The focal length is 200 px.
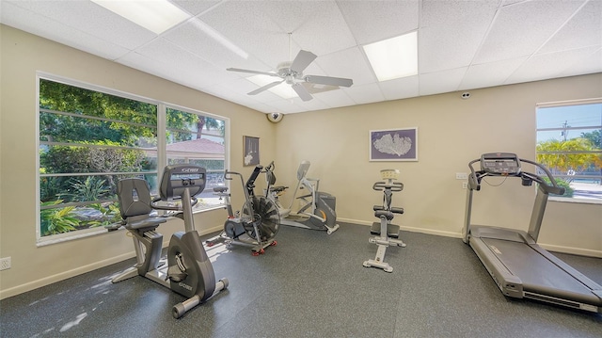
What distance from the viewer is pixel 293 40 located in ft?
7.54

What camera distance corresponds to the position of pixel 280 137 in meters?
5.82

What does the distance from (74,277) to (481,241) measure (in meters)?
5.50

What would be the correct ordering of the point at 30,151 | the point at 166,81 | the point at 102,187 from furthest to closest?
the point at 166,81 > the point at 102,187 > the point at 30,151

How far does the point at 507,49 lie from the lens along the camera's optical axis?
2426 millimetres

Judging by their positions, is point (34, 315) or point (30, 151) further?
point (30, 151)

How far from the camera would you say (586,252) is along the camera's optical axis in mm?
3062

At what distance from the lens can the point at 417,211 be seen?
4.18m

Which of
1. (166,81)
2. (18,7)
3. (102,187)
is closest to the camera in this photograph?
(18,7)

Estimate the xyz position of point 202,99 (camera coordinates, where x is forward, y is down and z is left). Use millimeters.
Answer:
(3992, -1356, 1915)

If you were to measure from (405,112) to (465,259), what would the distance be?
282 centimetres

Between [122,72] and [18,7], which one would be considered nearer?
[18,7]

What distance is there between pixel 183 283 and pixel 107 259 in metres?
1.57

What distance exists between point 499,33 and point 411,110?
210cm

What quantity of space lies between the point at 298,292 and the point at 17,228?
10.1 ft

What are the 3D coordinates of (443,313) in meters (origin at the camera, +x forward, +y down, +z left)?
(1.92, 1.35, -1.34)

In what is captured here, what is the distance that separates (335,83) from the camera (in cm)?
237

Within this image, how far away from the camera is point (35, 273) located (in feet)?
7.48

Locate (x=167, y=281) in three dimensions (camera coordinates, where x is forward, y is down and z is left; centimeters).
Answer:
(231, 127, 150)

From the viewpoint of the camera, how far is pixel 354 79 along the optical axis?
10.9ft

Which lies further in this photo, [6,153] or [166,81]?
[166,81]

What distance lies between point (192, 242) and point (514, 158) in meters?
4.33

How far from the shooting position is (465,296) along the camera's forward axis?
2.16 meters
